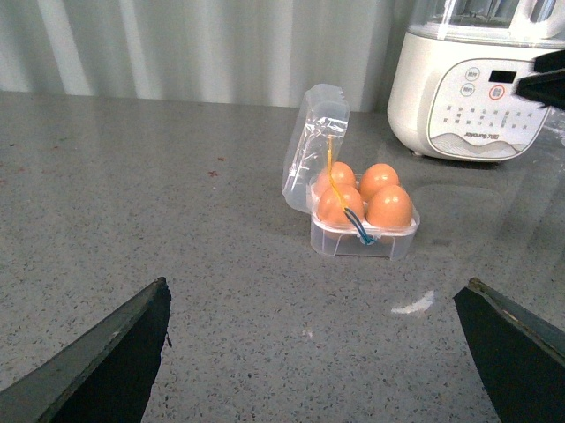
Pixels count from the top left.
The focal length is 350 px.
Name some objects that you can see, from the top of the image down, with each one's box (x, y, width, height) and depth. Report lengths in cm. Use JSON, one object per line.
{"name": "clear plastic egg carton", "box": [282, 85, 138, 175], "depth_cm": 27.3}
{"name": "brown egg", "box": [314, 161, 43, 36], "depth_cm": 34.8}
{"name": "brown egg", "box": [359, 163, 41, 39], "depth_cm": 35.4}
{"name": "brown egg", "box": [316, 184, 49, 43], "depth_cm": 31.7}
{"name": "brown egg", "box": [366, 185, 46, 42], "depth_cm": 31.2}

